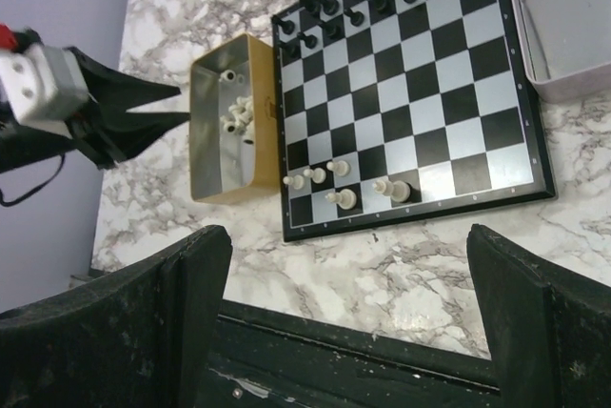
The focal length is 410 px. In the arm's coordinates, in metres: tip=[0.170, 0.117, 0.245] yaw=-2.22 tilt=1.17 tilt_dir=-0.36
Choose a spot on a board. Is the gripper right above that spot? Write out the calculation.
Board: pixel (407, 98)
Spot straight below the gripper: (512, 252)
Gap right in the image ~ -0.079 m
Gap up in the image ~ 0.144 m
Image right, in the arm's axes = (cos(yaw), sin(yaw)) = (cos(-2.22), sin(-2.22)) = (-0.605, -0.797)
Image up, in the arm's axes = (-sin(yaw), cos(yaw)) = (0.797, -0.605)
Move = gap right * image right + gap up * image up = -0.079 * (-0.605, -0.797) + 0.144 * (0.797, -0.605) = (0.163, -0.024) m
New position = tip + move = (0.170, 0.117) + (0.163, -0.024) = (0.333, 0.093) m
Length of the move = sqrt(0.163**2 + (-0.024)**2) = 0.165 m
Lined up (within 0.02 m)? 0.165 >= 0.02, so no
